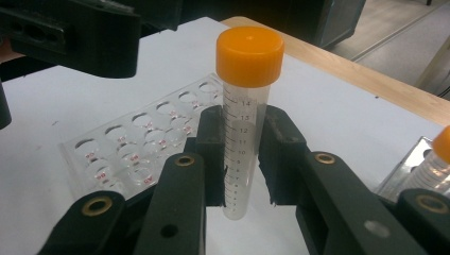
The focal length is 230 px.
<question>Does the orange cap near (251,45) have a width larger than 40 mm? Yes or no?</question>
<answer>No.</answer>
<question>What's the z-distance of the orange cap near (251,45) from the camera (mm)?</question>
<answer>60</answer>
